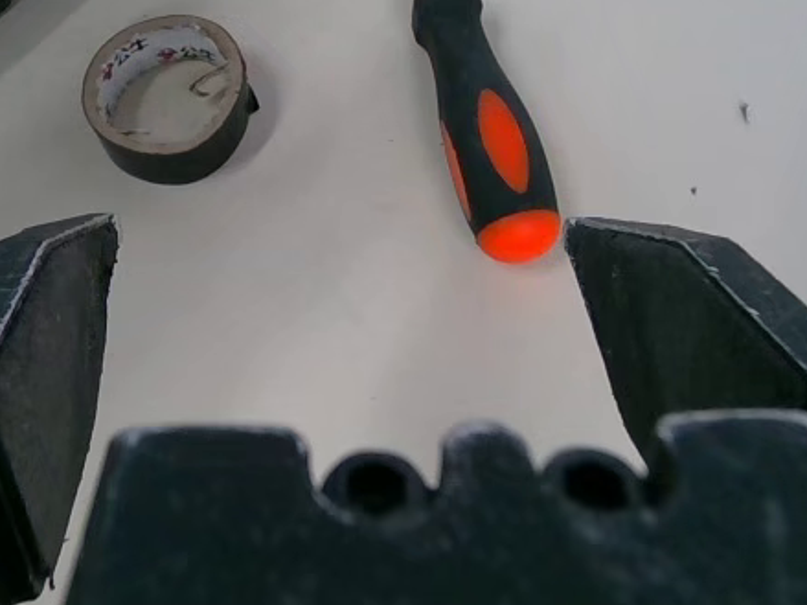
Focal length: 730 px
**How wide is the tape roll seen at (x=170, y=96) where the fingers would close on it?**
5.0 centimeters

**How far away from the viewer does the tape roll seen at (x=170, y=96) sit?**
23.4 centimeters

